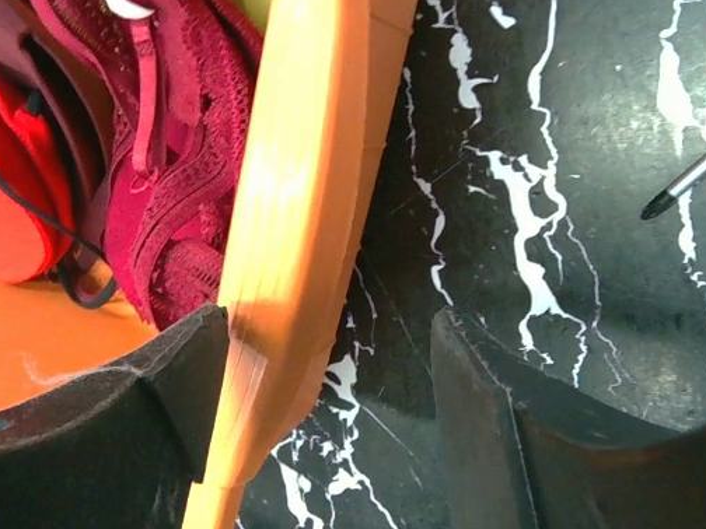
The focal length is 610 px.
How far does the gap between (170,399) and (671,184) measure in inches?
6.51

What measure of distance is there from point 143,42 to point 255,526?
0.795ft

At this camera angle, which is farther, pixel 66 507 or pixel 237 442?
pixel 237 442

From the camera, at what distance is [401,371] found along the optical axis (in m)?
0.259

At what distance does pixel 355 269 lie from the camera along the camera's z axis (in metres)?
0.264

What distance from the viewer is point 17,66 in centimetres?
25.1

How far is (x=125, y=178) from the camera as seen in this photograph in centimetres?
24.9

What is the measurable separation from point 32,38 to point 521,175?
20.0 cm

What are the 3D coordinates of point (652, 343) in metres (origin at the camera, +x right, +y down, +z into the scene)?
(0.100, 0.027, 0.203)

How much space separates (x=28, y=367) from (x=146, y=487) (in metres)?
0.230

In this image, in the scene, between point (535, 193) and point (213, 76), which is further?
point (535, 193)

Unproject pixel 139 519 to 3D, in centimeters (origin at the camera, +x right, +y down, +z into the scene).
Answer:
(-3.1, 3.7, 8.9)

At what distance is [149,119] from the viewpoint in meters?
0.207

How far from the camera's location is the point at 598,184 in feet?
0.673

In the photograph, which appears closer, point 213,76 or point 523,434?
point 523,434

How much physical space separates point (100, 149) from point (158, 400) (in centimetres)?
21.7

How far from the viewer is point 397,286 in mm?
254

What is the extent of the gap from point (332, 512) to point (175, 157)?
0.589ft

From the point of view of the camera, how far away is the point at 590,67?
0.661 feet

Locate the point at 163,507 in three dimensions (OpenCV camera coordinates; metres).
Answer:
(-0.031, 0.040, 0.101)

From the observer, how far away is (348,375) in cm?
27.4

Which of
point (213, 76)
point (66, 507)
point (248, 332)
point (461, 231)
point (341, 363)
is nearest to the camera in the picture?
point (66, 507)

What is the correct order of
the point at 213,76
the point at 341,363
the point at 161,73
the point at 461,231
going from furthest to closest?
the point at 341,363, the point at 461,231, the point at 161,73, the point at 213,76
